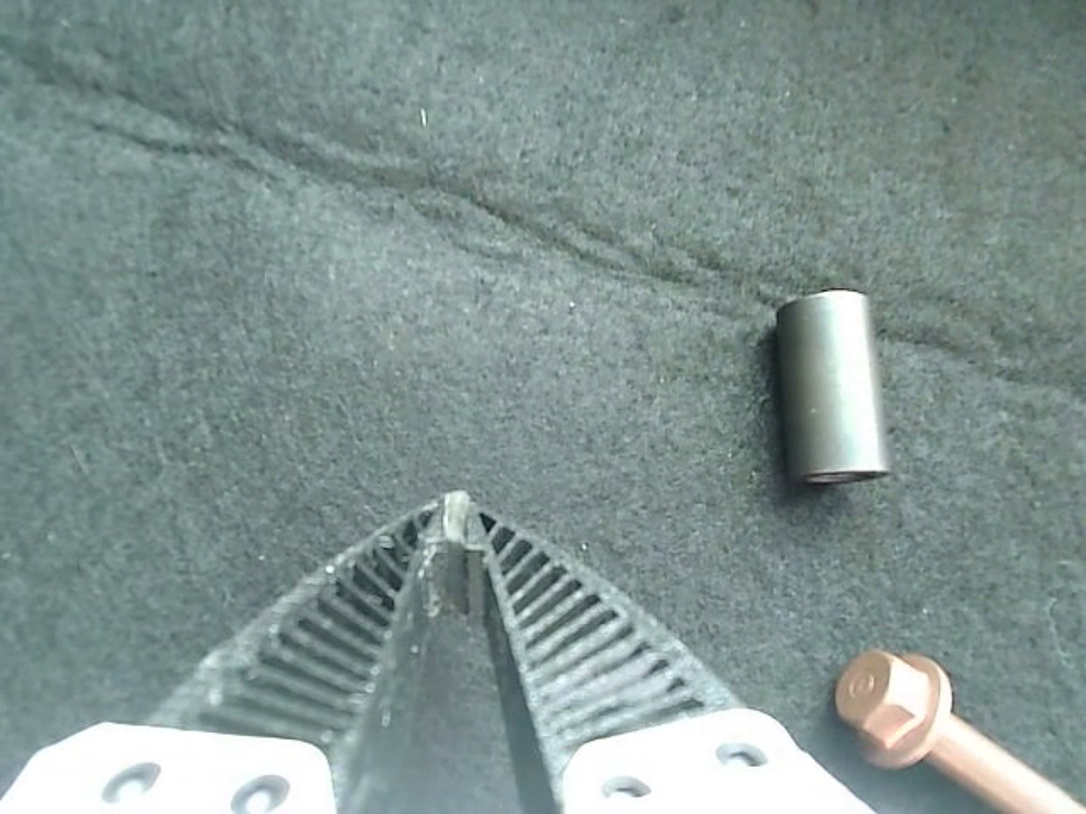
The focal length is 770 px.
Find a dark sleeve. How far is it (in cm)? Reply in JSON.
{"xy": [834, 385], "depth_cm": 13.4}
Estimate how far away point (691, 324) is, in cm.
14.6
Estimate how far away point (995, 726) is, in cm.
14.1
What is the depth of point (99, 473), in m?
0.12
